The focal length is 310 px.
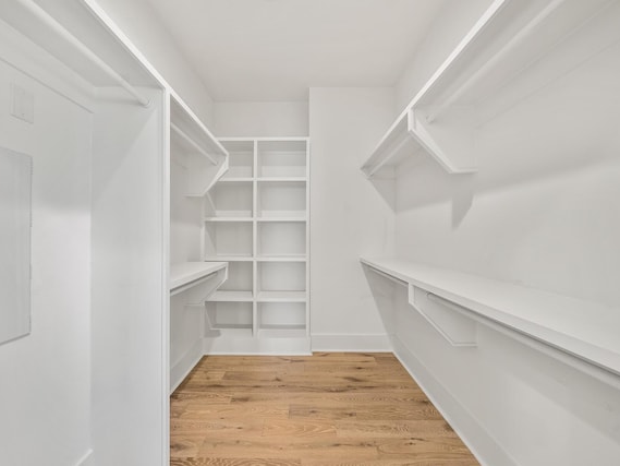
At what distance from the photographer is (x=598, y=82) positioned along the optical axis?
84 cm

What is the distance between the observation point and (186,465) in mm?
1337

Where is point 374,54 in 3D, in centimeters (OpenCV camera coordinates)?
(46, -129, 222)

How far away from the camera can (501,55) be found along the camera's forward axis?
0.94 meters

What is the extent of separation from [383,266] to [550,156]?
42.7 inches

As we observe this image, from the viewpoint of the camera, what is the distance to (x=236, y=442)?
1474mm

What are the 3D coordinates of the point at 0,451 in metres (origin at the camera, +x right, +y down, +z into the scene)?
(-0.89, 0.62, 0.86)

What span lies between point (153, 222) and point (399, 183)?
78.5 inches

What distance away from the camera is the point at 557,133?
3.18 feet

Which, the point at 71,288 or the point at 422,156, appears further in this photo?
the point at 422,156

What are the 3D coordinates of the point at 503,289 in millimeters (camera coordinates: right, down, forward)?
(669, 196, 1071)

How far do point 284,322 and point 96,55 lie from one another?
2.45 meters

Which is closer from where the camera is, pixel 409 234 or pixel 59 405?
pixel 59 405

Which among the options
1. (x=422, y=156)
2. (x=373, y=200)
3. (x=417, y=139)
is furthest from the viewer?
(x=373, y=200)

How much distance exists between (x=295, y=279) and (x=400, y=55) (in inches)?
79.2

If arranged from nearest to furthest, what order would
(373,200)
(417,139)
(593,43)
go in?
(593,43)
(417,139)
(373,200)

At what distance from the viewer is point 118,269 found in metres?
1.14

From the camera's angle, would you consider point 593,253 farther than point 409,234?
No

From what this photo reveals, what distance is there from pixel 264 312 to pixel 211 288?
0.85 meters

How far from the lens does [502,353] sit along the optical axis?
48.6 inches

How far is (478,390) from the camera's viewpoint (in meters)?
1.41

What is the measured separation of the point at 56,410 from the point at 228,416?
2.84ft

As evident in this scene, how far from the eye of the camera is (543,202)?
103 centimetres
